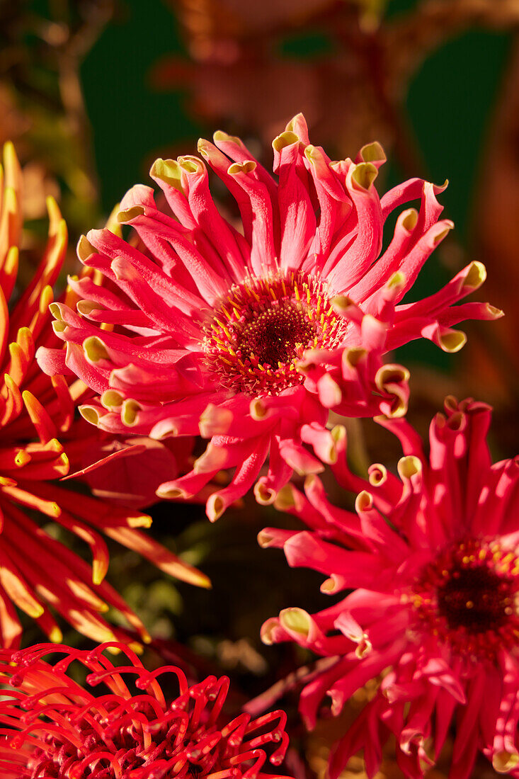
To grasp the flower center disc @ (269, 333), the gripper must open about 1.3 inches.
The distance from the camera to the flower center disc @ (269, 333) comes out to 10.6 inches.
